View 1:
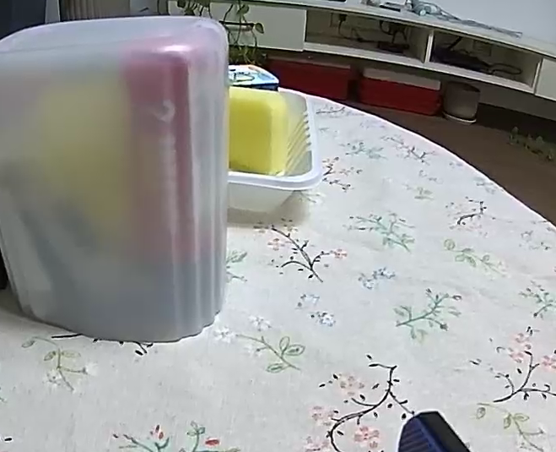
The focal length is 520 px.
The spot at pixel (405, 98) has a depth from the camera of 206.3 cm.
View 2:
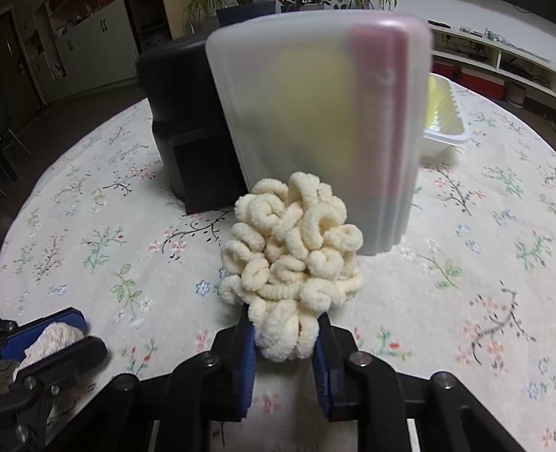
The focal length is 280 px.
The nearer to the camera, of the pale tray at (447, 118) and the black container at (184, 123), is the black container.
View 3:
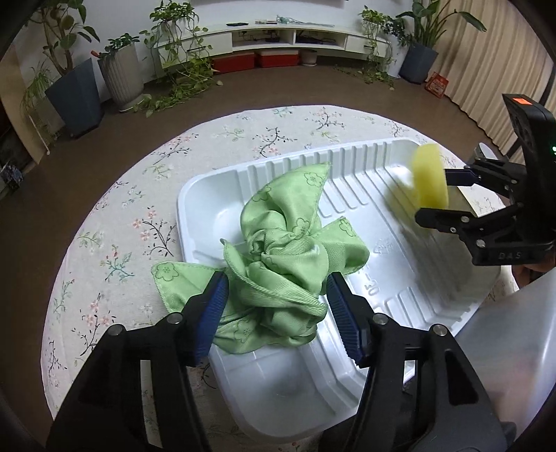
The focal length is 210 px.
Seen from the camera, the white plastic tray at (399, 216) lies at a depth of 18.7 cm.
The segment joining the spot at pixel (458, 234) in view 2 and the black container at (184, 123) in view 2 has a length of 19.1 cm.
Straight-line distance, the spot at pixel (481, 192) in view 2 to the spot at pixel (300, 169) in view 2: 16.0 cm.
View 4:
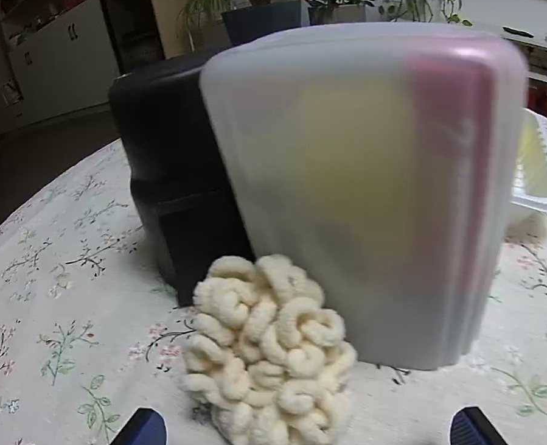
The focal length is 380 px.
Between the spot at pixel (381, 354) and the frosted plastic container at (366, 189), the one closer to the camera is the frosted plastic container at (366, 189).
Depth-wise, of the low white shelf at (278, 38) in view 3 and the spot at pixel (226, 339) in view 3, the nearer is the spot at pixel (226, 339) in view 3.
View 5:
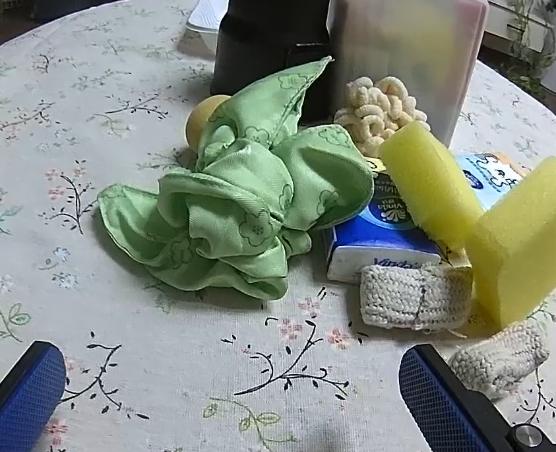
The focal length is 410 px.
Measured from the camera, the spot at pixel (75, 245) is 17.9 cm away.
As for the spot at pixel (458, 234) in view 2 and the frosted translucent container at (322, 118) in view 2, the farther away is the spot at pixel (458, 234) in view 2.
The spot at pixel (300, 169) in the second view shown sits 13.4 cm from the camera.
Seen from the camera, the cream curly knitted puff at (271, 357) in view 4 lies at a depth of 11.6 cm.
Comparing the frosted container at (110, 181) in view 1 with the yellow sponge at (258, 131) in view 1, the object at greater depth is the yellow sponge.
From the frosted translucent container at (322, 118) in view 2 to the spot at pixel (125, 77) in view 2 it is 314.7 cm.
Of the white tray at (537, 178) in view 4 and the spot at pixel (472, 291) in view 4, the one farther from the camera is the white tray at (537, 178) in view 4.
